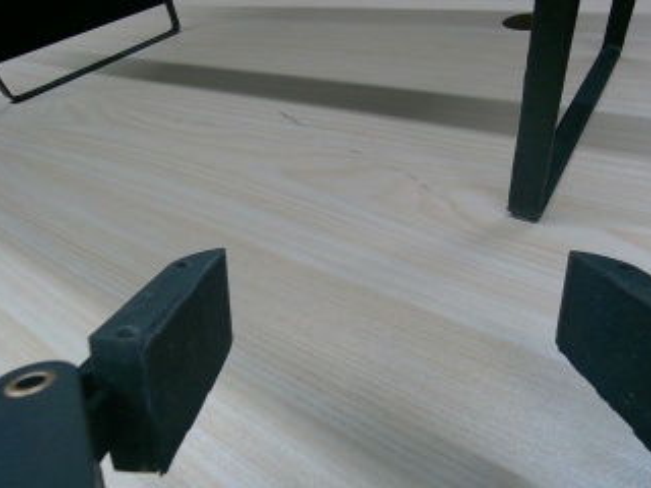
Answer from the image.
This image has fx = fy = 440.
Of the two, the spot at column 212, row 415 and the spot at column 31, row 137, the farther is the spot at column 31, row 137.
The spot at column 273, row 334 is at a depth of 3 inches.
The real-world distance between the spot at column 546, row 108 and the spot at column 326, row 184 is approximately 2 inches.
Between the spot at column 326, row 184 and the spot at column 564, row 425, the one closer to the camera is the spot at column 564, row 425.
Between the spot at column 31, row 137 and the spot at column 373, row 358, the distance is 6 inches.
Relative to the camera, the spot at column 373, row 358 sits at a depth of 3 inches.
